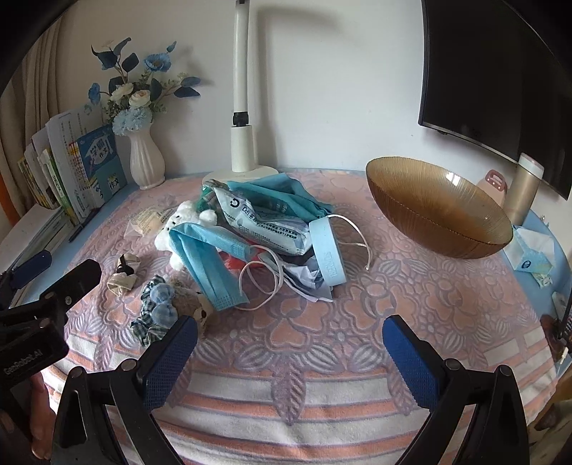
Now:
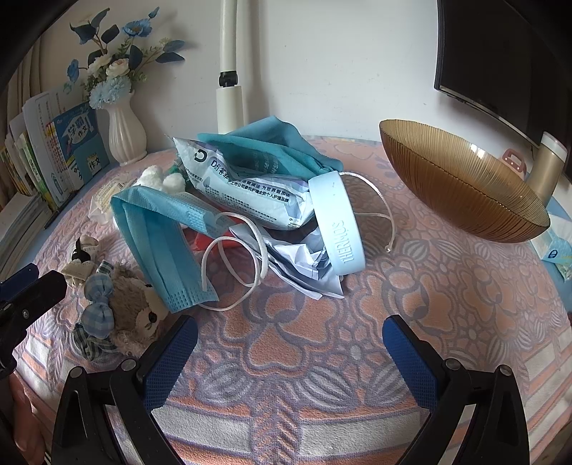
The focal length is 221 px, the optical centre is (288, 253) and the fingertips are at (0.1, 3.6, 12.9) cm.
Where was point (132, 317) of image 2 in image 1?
[190, 313]
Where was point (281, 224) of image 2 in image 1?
[290, 252]
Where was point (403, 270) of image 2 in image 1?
[378, 283]
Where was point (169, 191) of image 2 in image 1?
[206, 224]
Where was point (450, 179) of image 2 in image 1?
[413, 215]
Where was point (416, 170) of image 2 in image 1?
[390, 208]
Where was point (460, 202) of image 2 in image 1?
[423, 231]
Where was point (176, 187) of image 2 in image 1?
[210, 221]
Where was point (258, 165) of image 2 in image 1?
[271, 205]
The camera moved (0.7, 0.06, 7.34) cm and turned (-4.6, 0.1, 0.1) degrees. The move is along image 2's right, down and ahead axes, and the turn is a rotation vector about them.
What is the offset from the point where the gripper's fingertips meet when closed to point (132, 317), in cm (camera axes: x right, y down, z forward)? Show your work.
Same point in image 1: (190, 313)
Lens distortion: too large to triangulate
Estimated depth ≈ 10.0 cm
Right of the camera ≈ -9.0 cm
Down from the camera ≈ 3.7 cm
Offset = (right, down, depth) − fingertips = (-9.0, 3.7, 10.0) − (0.1, 3.6, 12.9) = (-9.1, 0.1, -2.9) cm
Between the fingers? no
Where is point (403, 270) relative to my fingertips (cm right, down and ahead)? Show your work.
Same point in image 1: (378, 283)
Lens distortion: too large to triangulate
Estimated depth ≈ 16.1 cm
Right of the camera ≈ 9.4 cm
Down from the camera ≈ 1.4 cm
Offset = (right, down, depth) − fingertips = (9.4, 1.4, 16.1) − (0.1, 3.6, 12.9) = (9.3, -2.2, 3.2) cm
Between the fingers? no
